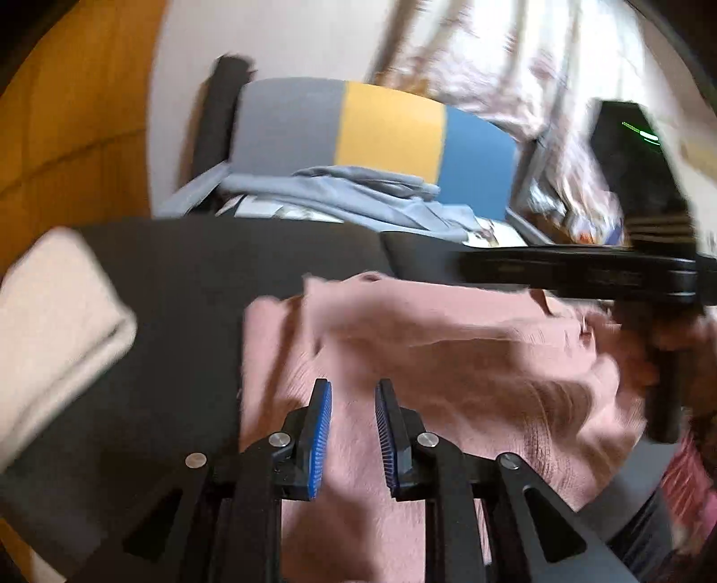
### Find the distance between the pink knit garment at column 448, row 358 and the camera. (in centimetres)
Approx. 20.2 cm

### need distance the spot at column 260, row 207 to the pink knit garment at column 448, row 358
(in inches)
Approx. 25.8 in

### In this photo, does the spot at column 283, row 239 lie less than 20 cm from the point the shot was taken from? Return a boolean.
False

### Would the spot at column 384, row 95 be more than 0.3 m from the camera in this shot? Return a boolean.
True

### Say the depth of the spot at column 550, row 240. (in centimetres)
Approx. 118.0 cm

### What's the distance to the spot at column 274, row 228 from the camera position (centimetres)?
Approx. 41.7 cm

